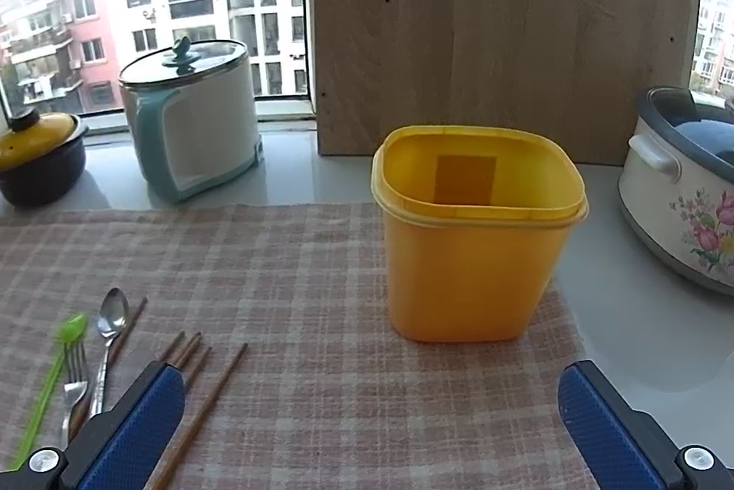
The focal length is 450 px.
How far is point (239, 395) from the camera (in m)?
0.311
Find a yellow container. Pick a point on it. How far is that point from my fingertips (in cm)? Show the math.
Where the fingertips would meet: pixel (375, 358), depth ≈ 12.9 cm
Yellow container: pixel (459, 280), depth ≈ 29.7 cm
Ahead = object depth - fingertip depth = 29.7 - 12.9 = 16.8 cm
Right of the fingertips ≈ 5.8 cm
Down from the fingertips ≈ -0.6 cm
Distance = sqrt(ahead^2 + right^2 + down^2) = sqrt(16.8^2 + 5.8^2 + (-0.6)^2) = 17.8 cm
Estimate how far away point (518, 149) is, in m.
0.343
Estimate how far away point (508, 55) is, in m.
0.519
